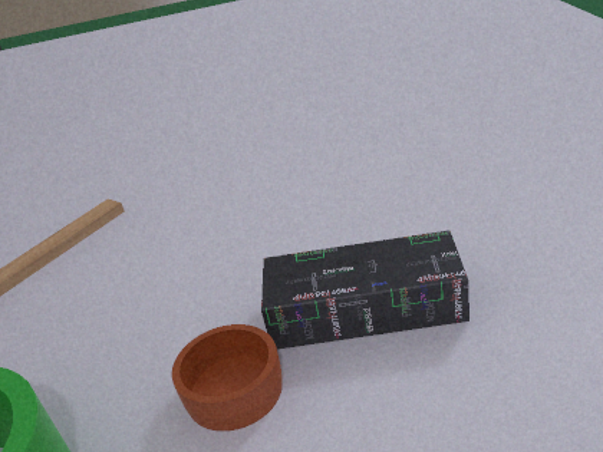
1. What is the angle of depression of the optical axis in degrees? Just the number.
33
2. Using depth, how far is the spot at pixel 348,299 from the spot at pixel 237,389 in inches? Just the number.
2.9
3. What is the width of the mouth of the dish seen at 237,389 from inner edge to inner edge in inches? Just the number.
1.8
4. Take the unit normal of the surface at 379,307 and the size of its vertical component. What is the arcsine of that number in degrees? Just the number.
0
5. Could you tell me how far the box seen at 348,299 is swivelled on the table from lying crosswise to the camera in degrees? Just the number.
1
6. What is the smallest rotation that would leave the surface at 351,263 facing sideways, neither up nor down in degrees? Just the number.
90
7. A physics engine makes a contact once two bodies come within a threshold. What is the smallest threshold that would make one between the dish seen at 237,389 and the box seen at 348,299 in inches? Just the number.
0.2
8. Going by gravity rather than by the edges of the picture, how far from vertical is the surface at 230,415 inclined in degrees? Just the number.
3
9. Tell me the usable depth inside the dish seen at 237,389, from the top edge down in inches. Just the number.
0.7
